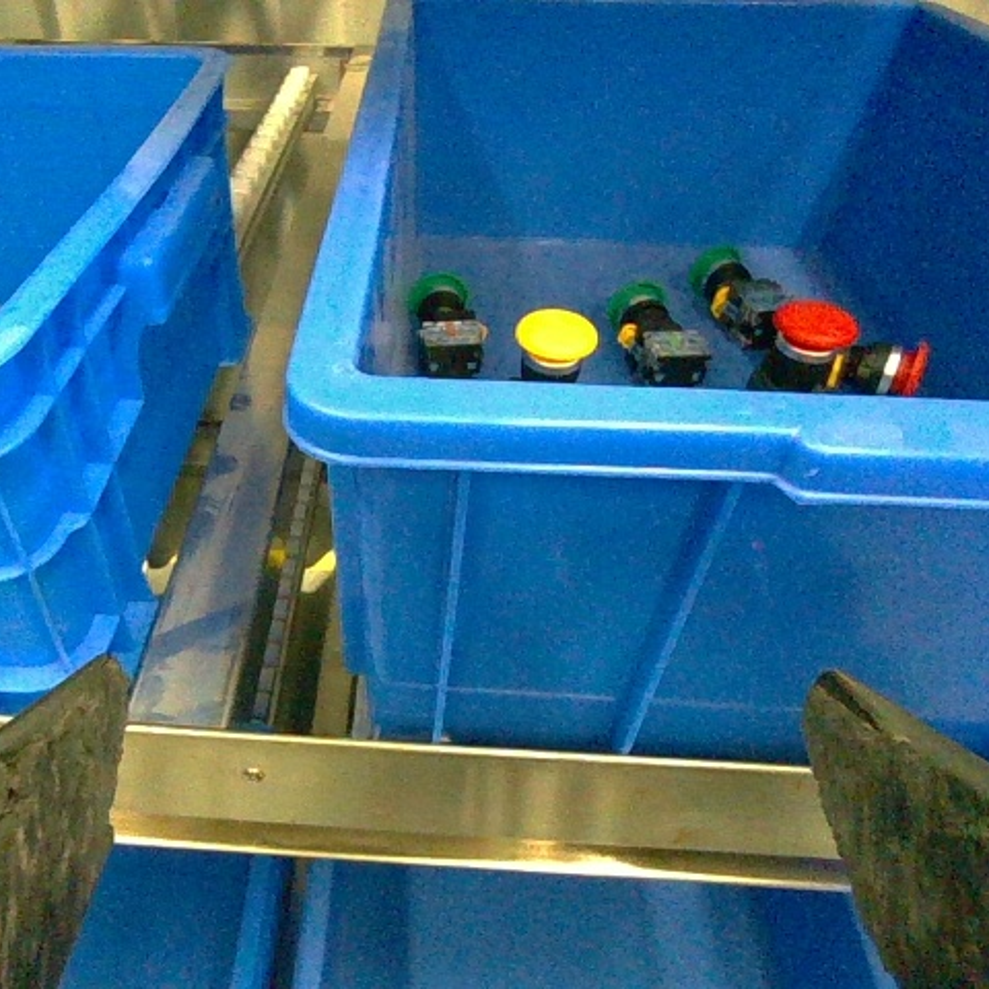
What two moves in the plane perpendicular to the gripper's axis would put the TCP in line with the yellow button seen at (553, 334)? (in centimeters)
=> right: 8.3 centimeters; down: 7.1 centimeters
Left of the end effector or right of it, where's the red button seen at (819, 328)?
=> right
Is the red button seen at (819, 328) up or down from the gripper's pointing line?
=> down
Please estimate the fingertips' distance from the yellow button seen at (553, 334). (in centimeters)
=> 36.1 centimeters
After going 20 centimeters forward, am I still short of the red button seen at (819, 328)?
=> yep
